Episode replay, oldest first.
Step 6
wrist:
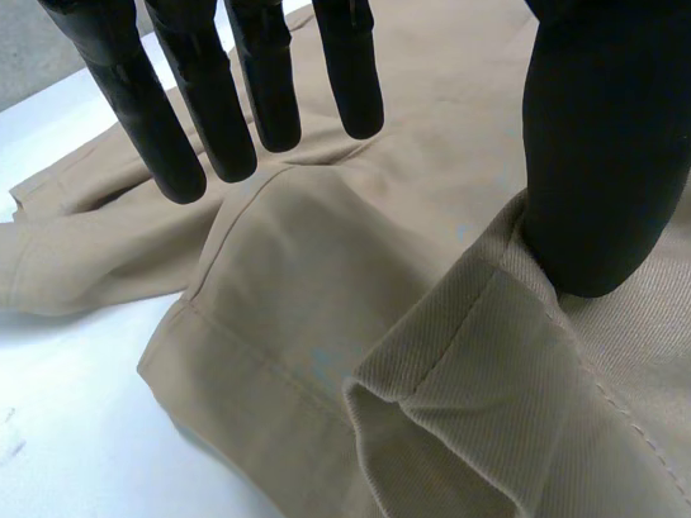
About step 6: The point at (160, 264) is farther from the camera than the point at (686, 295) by 103 mm.
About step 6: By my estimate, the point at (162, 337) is 207 mm from the camera.
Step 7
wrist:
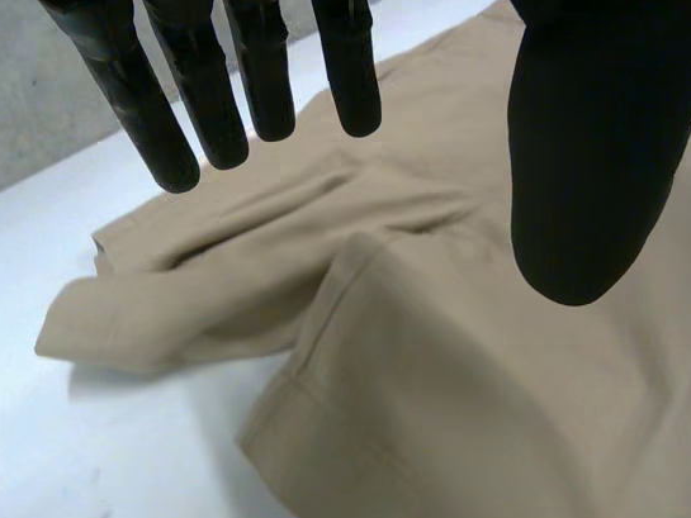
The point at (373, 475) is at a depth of 167 mm.
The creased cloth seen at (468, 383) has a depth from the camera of 164 mm.
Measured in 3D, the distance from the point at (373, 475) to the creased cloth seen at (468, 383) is 44 mm.
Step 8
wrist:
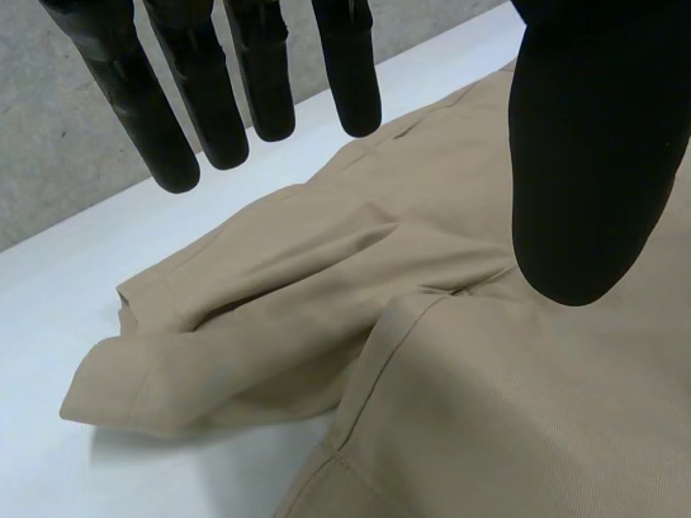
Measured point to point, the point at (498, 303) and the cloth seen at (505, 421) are 67 mm apart.
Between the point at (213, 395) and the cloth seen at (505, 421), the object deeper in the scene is the point at (213, 395).
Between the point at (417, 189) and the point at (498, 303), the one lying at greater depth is the point at (417, 189).
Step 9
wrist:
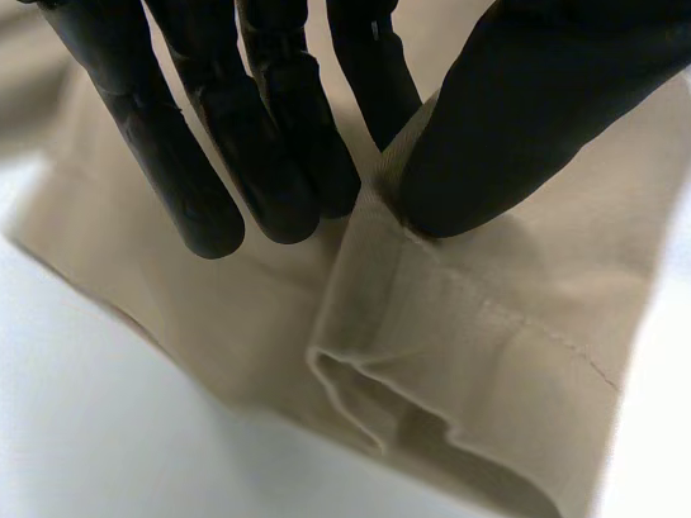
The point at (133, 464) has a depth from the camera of 150 mm.
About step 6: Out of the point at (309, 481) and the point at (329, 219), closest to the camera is the point at (309, 481).
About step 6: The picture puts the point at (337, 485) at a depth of 156 mm.
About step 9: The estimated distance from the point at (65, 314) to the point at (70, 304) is 4 mm.
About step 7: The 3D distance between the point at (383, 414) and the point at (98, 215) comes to 393 mm.
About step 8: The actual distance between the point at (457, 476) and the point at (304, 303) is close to 120 mm.
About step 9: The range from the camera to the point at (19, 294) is 187 mm.
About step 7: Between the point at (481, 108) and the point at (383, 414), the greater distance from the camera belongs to the point at (481, 108).
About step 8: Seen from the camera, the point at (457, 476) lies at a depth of 160 mm.
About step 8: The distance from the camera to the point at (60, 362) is 357 mm.
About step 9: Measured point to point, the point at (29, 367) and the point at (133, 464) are 55 mm apart.
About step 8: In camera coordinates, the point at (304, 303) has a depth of 254 mm.
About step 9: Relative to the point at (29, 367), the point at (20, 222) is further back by 30 mm.
